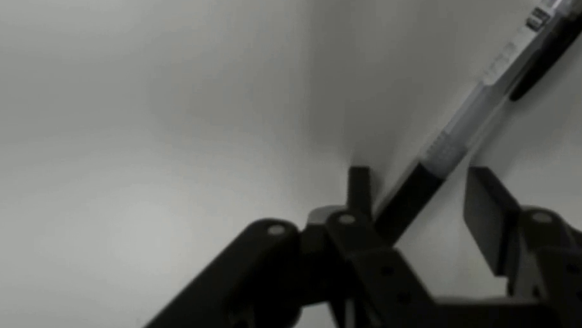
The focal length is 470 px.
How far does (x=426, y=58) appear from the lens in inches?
5.51

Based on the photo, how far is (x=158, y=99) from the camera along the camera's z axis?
0.491 feet

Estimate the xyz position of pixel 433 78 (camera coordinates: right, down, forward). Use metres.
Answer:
(0.045, -0.027, 0.143)

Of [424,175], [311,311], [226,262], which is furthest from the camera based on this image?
[311,311]

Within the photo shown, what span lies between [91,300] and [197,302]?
110 millimetres

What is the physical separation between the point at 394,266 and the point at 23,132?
0.408 ft

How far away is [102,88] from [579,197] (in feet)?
0.54

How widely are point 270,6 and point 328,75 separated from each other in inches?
1.05

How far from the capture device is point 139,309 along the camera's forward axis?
190 millimetres

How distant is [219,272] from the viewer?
0.347 ft

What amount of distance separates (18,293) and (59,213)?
42 millimetres

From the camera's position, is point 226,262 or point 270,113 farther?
point 270,113

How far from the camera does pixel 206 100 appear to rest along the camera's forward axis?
149mm

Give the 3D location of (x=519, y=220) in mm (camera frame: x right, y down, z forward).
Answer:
(63, 16, 125)

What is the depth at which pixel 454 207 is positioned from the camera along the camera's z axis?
0.17m

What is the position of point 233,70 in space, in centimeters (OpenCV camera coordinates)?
(-1.7, -2.9, 14.4)

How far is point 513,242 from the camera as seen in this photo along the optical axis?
0.427 feet

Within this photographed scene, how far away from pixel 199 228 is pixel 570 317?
12.3cm

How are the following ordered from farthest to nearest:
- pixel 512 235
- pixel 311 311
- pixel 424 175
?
pixel 311 311 → pixel 424 175 → pixel 512 235

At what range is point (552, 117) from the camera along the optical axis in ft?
0.48

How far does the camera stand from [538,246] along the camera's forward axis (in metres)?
0.11

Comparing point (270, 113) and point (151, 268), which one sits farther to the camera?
point (151, 268)

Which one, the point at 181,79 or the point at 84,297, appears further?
the point at 84,297
